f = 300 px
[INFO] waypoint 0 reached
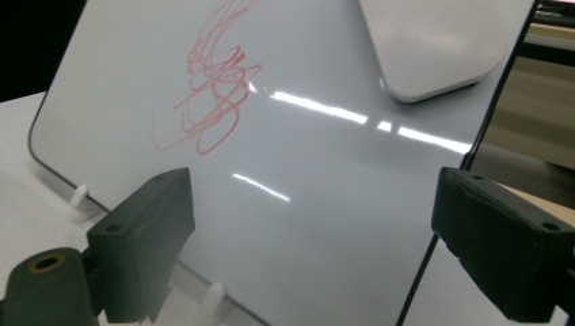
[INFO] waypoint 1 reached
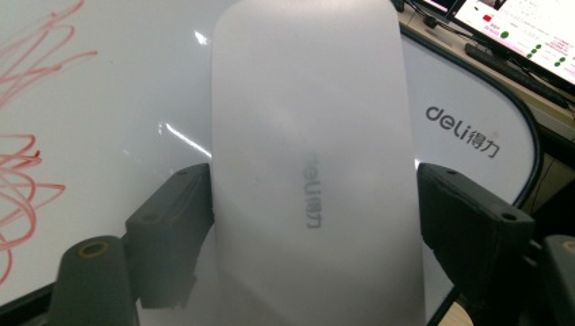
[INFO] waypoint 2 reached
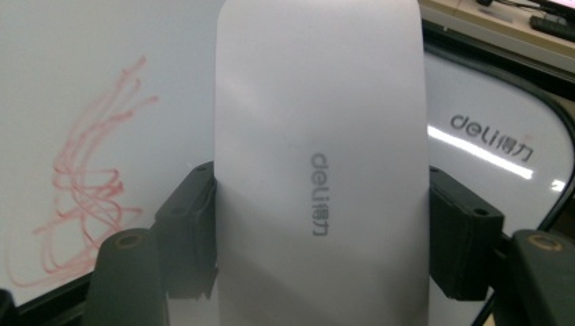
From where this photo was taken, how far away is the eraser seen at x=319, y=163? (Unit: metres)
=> I'd say 0.081 metres.
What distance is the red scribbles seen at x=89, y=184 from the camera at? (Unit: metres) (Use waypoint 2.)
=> About 0.172 metres from the camera.
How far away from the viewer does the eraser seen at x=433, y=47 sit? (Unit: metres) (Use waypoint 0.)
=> It's about 0.170 metres away.
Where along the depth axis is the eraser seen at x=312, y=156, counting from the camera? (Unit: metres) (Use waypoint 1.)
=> Around 0.083 metres.
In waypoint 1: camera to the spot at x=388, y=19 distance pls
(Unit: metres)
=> I'd say 0.089 metres.
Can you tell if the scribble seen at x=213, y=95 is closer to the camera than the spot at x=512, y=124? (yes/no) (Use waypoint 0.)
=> Yes
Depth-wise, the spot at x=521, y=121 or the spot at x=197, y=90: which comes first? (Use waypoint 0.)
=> Closer: the spot at x=197, y=90
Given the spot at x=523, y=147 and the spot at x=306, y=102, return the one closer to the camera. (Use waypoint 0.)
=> Looks like the spot at x=306, y=102.
